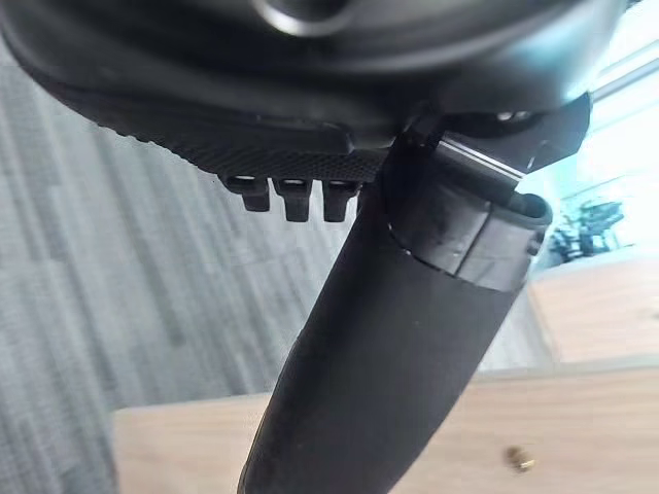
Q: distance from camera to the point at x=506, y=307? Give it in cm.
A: 6.3
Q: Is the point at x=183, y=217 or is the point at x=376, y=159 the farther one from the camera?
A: point at x=183, y=217
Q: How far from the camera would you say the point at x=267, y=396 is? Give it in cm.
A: 21.8
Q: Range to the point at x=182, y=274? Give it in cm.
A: 71.0
